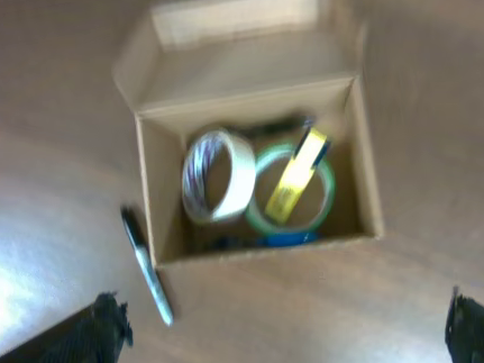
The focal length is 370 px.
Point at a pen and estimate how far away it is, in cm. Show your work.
Pixel: (127, 212)
Opposite edges: (124, 206), (170, 325)
Size in pixels = sqrt((170 - 124)**2 + (325 - 206)**2) = 128 px
Real size ~ 13.9 cm
Distance = focal length * real size / size in pixels = 370 * 13.9 / 128 = 40.2 cm
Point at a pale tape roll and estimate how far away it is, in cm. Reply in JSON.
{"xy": [217, 139], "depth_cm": 37.2}
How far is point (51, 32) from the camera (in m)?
0.429
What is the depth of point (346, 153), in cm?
39.7
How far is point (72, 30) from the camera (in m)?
0.427
